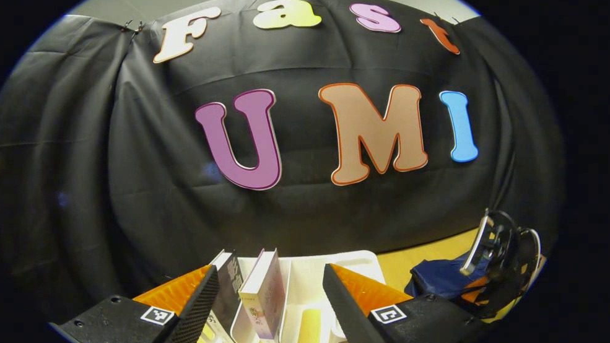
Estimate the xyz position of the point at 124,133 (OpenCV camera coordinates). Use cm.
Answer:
(-57.4, -15.9, 43.6)

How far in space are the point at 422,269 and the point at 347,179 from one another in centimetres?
35.3

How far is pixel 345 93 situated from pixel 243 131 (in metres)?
0.313

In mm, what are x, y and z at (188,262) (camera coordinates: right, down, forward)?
(-429, 393, 579)

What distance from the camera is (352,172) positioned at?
562 millimetres

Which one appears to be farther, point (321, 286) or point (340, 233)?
point (340, 233)

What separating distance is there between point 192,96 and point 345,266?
26.72 inches

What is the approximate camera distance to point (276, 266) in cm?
34.6

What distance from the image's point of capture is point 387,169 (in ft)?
1.880

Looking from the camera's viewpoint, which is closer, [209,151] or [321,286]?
[321,286]

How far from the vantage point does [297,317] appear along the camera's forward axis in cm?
35.4

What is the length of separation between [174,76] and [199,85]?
4.78 inches

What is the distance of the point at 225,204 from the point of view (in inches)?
23.42

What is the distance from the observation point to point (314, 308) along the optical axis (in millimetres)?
379

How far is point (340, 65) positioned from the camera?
510mm

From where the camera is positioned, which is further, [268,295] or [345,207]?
[345,207]

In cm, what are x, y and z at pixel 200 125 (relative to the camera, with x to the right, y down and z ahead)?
(-31.3, -16.8, 53.4)

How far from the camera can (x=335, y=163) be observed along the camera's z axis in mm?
560

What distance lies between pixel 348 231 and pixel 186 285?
23.34 inches

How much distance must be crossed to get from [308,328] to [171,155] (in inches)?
27.11

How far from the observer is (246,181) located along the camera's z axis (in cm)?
56.8
